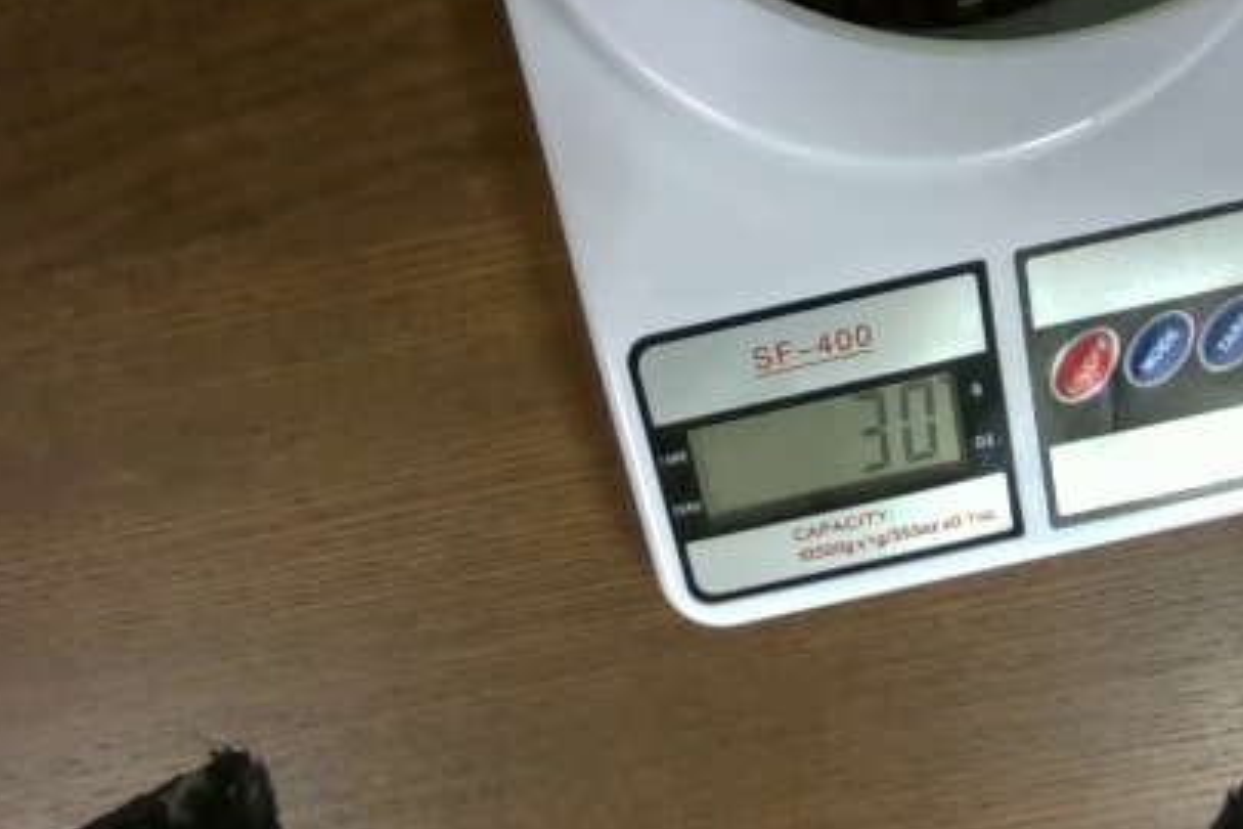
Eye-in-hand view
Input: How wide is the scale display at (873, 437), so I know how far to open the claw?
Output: 1.8 cm
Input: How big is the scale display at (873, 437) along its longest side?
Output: 5.2 cm
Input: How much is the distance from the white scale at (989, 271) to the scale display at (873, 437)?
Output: 3.8 cm
